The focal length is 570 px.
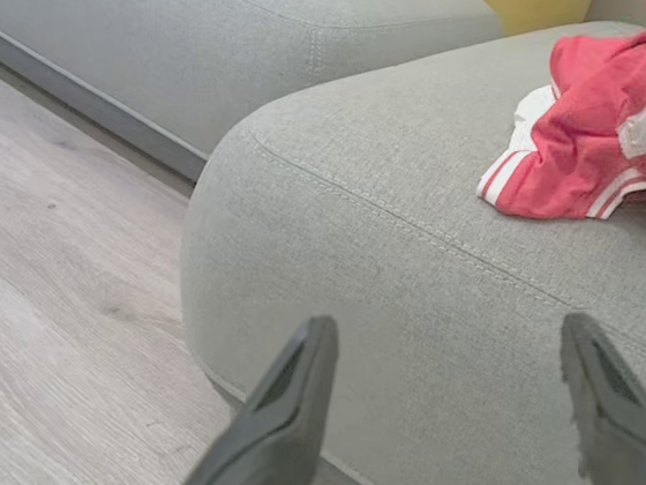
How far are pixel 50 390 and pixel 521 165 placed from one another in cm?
53.4

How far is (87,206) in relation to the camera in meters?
0.914

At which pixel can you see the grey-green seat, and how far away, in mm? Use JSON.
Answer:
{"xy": [375, 202], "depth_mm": 383}

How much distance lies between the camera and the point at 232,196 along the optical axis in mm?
449

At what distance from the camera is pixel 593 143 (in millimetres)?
334

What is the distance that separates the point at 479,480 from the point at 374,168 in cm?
22.6

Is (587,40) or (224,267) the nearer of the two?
(587,40)

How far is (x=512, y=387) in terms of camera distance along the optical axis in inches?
12.87

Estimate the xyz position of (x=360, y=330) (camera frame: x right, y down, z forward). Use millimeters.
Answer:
(25, 60, 389)

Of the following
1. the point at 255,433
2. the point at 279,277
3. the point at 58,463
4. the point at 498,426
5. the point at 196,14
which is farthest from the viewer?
the point at 196,14

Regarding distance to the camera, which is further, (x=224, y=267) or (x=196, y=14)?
(x=196, y=14)

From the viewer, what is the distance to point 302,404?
0.092 meters

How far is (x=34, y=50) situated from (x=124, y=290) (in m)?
0.521

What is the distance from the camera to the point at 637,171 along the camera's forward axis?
1.041ft

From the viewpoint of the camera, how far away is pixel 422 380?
1.203ft

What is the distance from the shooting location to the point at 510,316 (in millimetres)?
325

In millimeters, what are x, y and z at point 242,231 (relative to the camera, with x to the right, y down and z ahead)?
(-57, -8, 442)

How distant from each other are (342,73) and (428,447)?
0.504 m
